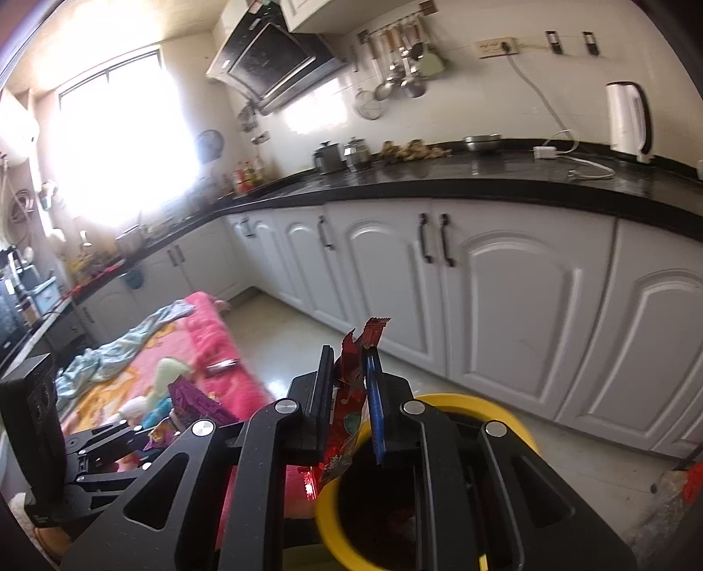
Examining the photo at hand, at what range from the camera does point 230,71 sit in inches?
48.12

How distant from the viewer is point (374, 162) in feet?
3.564

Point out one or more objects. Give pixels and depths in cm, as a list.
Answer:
- red wrapper (347, 422): 11.3 cm

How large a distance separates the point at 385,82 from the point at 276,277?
1.175 meters

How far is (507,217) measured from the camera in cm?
43.1

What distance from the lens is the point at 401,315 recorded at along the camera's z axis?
842mm

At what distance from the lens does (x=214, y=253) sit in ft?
5.708

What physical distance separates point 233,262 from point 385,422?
1991mm

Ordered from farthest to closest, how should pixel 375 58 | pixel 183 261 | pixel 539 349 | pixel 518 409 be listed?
pixel 183 261 → pixel 375 58 → pixel 518 409 → pixel 539 349

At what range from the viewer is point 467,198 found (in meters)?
0.473

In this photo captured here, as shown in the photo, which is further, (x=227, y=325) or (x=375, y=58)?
(x=227, y=325)

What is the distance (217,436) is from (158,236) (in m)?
2.166

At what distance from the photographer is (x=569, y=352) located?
0.439 m

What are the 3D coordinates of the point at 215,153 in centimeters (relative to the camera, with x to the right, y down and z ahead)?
(-119.8, -120.5, 197.5)

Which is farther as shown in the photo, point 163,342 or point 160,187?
point 160,187

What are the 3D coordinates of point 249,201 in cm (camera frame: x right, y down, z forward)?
(-52.3, -45.8, 129.3)

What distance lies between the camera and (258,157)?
1956 mm

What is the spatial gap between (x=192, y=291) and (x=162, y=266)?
0.290 metres
